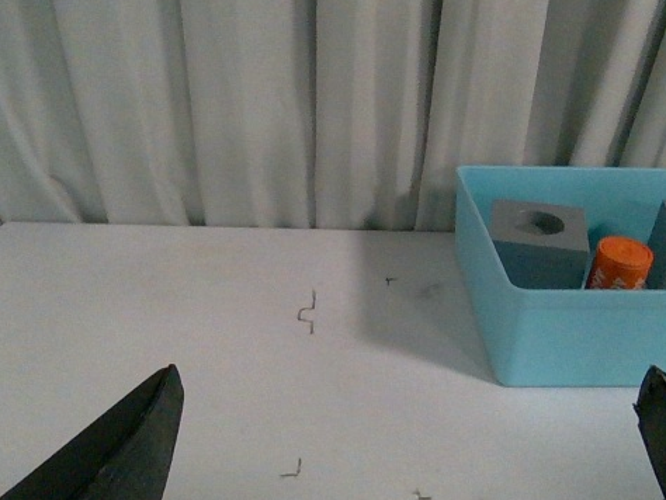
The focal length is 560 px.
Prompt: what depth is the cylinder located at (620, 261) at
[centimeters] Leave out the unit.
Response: 47.9

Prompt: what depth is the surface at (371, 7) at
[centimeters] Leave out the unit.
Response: 52.7

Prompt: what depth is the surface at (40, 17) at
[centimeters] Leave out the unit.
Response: 55.8

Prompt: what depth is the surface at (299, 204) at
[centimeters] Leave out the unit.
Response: 66.8

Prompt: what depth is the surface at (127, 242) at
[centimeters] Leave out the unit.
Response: 66.0

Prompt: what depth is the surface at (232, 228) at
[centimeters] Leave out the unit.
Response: 68.7

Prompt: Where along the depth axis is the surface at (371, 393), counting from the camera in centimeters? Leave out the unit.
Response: 45.4

